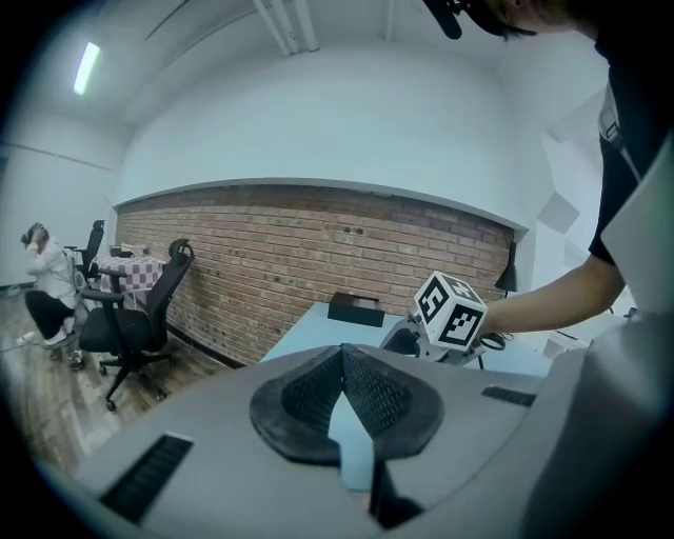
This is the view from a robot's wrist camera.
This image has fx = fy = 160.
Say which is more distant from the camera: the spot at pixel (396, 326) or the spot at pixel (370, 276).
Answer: the spot at pixel (370, 276)
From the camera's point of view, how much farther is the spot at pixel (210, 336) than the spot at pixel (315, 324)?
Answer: 445 mm
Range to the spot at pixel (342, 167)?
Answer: 729 mm
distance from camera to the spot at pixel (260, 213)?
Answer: 948 mm
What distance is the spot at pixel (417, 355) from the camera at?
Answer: 205 mm
